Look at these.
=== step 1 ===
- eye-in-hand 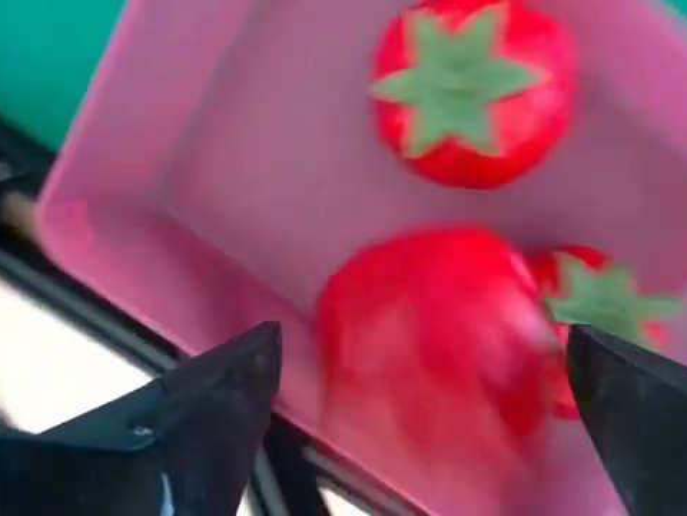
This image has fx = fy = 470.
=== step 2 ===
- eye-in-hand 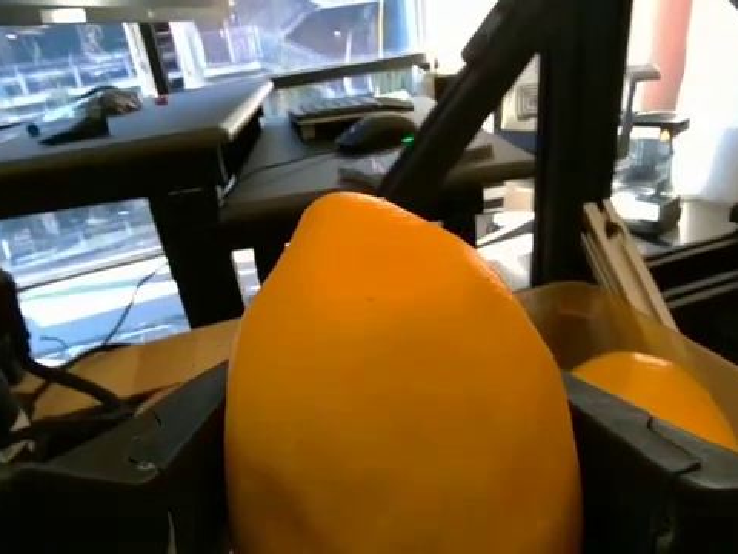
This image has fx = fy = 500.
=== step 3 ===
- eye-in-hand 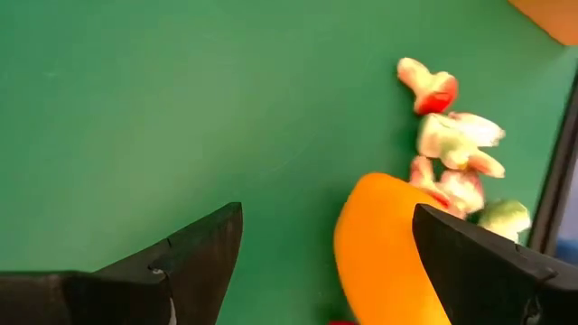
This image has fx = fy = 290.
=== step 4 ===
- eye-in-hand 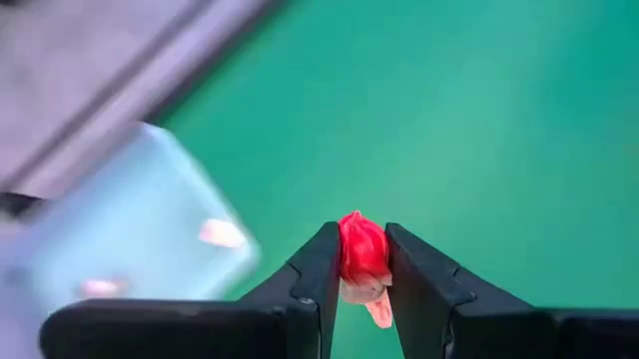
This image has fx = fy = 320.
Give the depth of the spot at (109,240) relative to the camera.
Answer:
about 0.39 m
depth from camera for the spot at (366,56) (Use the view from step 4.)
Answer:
about 0.40 m
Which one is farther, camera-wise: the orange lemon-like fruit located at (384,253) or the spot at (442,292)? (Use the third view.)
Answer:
the orange lemon-like fruit located at (384,253)
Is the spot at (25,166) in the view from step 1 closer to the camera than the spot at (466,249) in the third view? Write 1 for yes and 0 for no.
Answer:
0
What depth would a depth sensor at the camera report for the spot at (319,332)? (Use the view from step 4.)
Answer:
about 0.06 m
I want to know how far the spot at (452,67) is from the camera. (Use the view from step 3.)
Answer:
about 0.20 m
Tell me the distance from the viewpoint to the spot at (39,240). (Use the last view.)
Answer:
about 0.38 m
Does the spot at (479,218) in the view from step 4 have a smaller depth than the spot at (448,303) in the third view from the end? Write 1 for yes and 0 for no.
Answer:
0
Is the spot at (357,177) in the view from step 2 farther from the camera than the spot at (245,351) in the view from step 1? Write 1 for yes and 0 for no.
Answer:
1
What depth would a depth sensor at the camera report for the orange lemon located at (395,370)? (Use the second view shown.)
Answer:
about 0.07 m
